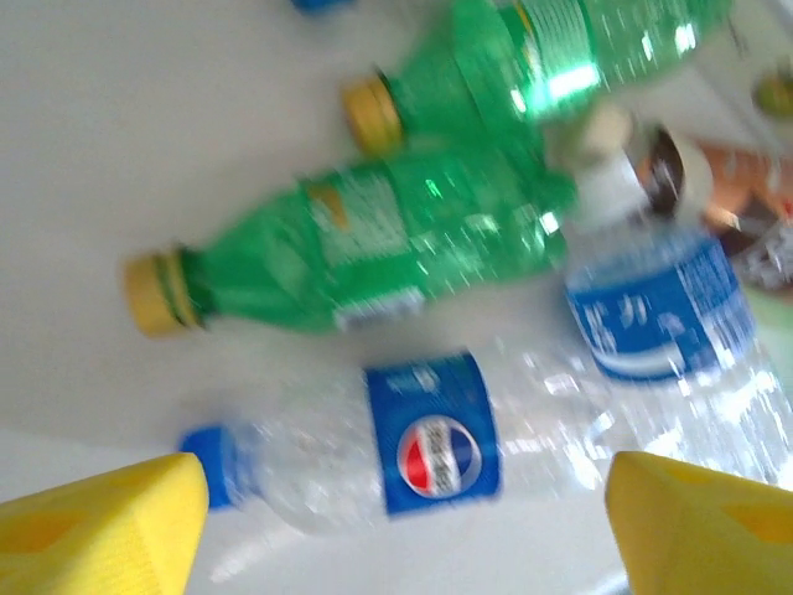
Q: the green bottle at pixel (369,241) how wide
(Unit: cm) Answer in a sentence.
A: The width across the green bottle at pixel (369,241) works out to 5.2 cm.
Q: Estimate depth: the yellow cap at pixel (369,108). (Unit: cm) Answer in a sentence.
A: As far as I can tell, the yellow cap at pixel (369,108) is 18.8 cm from the camera.
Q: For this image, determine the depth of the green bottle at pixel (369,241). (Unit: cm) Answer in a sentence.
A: From the viewpoint of this photo, the green bottle at pixel (369,241) is 15.9 cm away.
